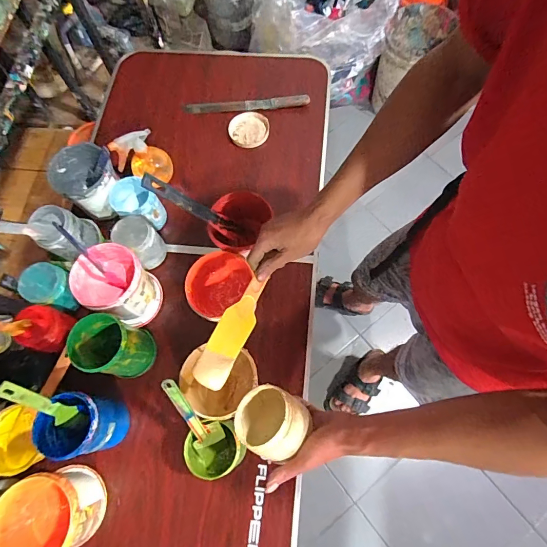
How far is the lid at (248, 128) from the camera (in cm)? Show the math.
Edges: (227, 130), (269, 130)
Real span ~ 10.7 cm
Span in the image = 269 - 227 = 42 px
Focal length ~ 370 px
Depth = focal length * real span / span in the image = 370 * 10.7 / 42 = 94.3 cm
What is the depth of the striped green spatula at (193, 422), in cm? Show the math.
Edges: (170, 378), (209, 446)
Real span ~ 12.3 cm
Span in the image = sqrt((209 - 170)**2 + (446 - 378)**2) = 78 px
Depth = focal length * real span / span in the image = 370 * 12.3 / 78 = 58.3 cm
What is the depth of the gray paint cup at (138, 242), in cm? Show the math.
Edges: (117, 221), (164, 260)
Real span ~ 13.0 cm
Span in the image = sqrt((164 - 117)**2 + (260 - 221)**2) = 61 px
Depth = focal length * real span / span in the image = 370 * 13.0 / 61 = 78.9 cm
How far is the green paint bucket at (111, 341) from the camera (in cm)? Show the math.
Edges: (65, 347), (157, 347)
Real span ~ 17.0 cm
Span in the image = 157 - 65 = 92 px
Depth = focal length * real span / span in the image = 370 * 17.0 / 92 = 68.4 cm
